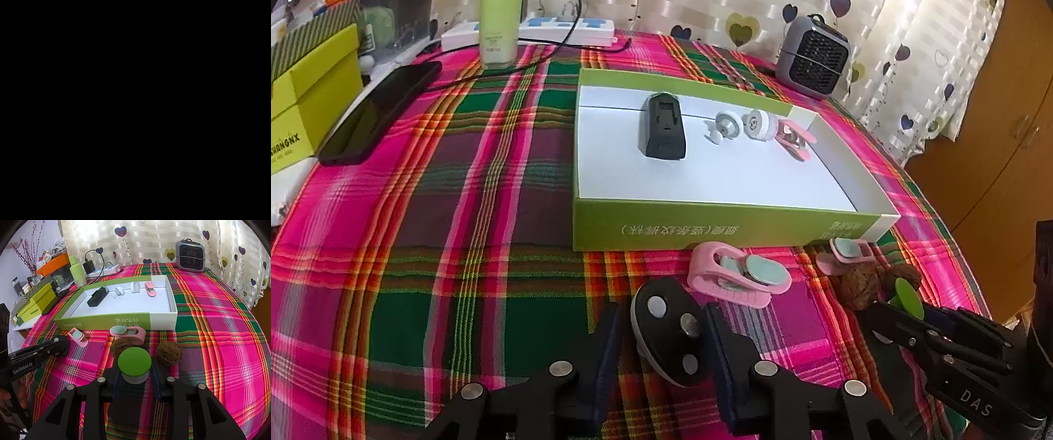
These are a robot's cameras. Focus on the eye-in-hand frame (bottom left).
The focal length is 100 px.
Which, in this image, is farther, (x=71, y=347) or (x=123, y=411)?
(x=71, y=347)

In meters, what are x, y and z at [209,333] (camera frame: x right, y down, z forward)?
(0.119, 0.000, 0.135)

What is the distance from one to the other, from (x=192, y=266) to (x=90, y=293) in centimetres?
37.8

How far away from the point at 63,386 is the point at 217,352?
0.237 m

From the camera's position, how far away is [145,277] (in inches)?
9.00

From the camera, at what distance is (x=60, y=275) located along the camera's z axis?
43.6 centimetres

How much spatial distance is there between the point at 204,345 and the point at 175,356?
0.059 meters

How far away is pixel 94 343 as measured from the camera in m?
0.164

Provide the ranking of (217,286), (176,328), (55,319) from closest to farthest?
(176,328) < (55,319) < (217,286)

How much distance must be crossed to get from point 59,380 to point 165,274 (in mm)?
416

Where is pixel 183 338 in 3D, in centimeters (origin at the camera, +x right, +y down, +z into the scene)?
(7.1, 0.7, 14.0)

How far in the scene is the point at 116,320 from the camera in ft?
0.498

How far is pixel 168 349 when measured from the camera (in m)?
0.109

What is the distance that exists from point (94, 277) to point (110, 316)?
358 mm

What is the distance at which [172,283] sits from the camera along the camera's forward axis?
10.04 inches

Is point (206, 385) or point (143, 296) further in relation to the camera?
point (143, 296)

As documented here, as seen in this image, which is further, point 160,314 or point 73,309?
point 73,309

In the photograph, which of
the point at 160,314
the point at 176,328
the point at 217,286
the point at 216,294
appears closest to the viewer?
the point at 160,314

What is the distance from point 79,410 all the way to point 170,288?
0.212m

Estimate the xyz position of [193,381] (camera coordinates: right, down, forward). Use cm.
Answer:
(7.0, 5.7, 9.9)

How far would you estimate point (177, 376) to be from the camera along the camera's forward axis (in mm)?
109

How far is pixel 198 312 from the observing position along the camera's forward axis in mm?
168

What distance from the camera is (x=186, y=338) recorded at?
13.8 centimetres
